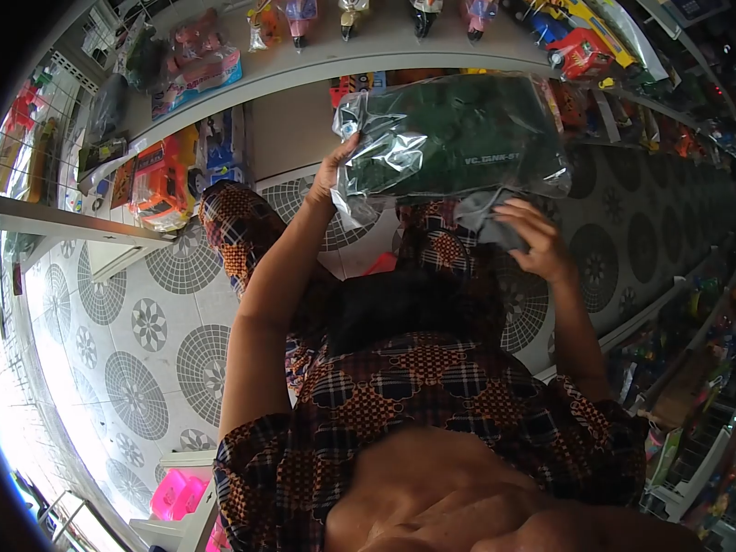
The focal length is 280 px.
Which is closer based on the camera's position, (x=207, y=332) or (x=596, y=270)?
(x=207, y=332)

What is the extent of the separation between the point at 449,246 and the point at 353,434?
1.012 feet

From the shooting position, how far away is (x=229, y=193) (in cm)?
38.1

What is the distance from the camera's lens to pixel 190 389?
76.8cm

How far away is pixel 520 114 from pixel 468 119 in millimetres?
70

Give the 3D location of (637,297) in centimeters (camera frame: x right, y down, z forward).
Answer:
(131.3, 10.0, 91.9)

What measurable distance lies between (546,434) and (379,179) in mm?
334

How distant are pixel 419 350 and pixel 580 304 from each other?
24.8cm

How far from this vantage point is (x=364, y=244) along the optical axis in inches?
32.65

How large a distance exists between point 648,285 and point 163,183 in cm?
195.2

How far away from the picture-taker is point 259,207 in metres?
0.410

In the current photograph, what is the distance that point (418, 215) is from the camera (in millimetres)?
458

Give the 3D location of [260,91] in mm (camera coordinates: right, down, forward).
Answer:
(-316, -512, 629)

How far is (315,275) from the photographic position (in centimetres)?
47.3

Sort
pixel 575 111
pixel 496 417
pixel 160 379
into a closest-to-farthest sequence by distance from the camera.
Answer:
pixel 496 417 < pixel 575 111 < pixel 160 379

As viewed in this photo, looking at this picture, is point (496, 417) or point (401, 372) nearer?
point (496, 417)

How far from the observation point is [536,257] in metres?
0.320

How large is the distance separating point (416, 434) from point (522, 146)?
32.2 centimetres

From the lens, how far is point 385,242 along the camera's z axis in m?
0.840

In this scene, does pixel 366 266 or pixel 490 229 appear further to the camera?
pixel 366 266

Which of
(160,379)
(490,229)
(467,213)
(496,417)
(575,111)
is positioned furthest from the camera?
(160,379)

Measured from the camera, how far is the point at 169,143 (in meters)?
0.474

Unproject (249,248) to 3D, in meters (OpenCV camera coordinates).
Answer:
(-0.172, -0.040, 0.383)
